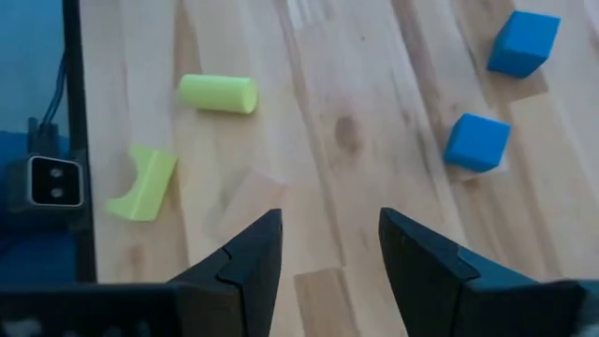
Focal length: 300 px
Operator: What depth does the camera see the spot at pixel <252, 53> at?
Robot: I'd estimate 28.0 centimeters.
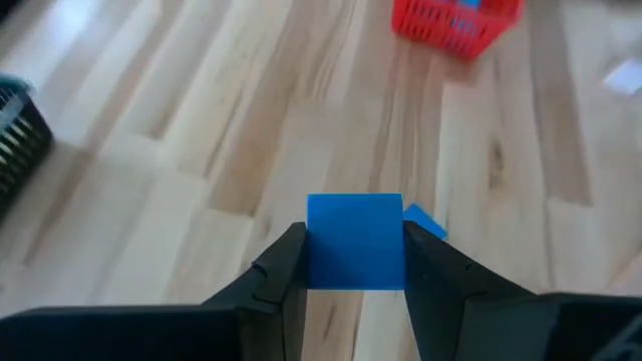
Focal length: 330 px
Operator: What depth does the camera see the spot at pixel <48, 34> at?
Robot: I'd estimate 29.8 centimeters.
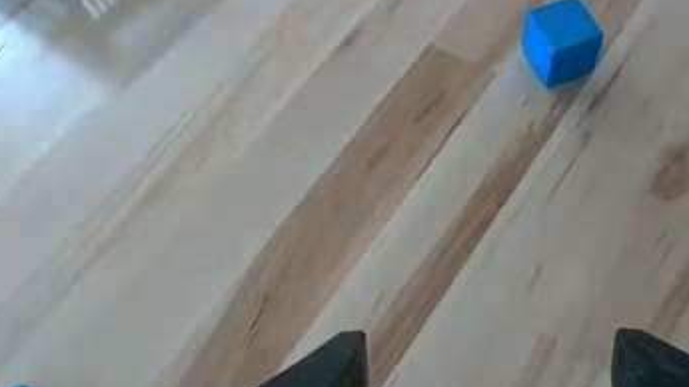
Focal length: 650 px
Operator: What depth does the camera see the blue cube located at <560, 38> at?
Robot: I'd estimate 32.7 centimeters.
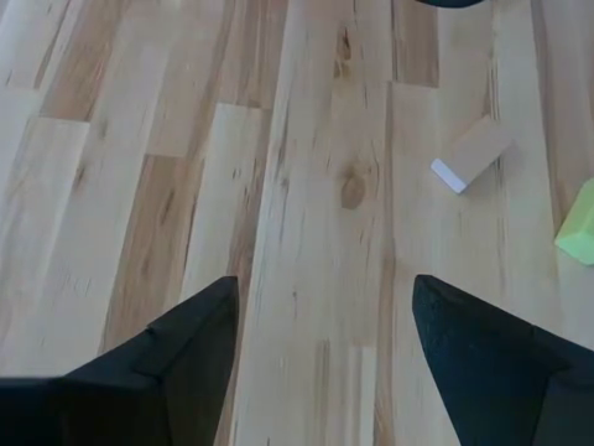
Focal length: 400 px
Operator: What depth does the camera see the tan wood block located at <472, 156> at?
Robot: I'd estimate 30.0 centimeters.
